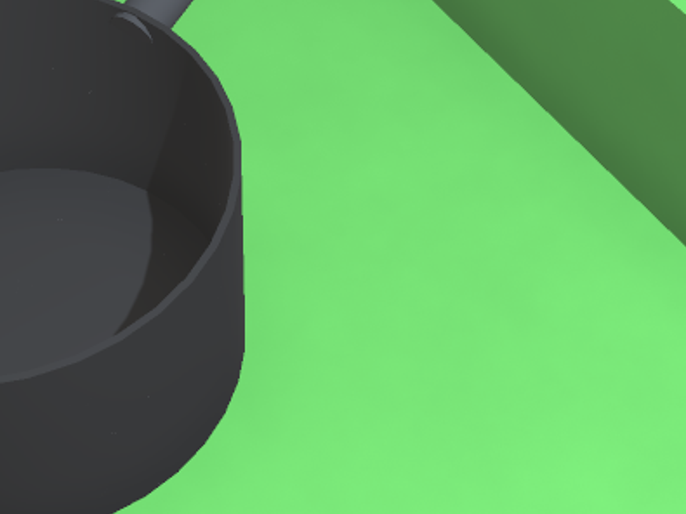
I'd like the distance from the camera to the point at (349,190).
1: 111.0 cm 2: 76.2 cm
2
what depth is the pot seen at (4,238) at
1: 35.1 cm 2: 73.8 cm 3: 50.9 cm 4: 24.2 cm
2
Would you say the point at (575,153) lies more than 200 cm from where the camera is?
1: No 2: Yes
1
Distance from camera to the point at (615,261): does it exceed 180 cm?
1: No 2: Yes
1
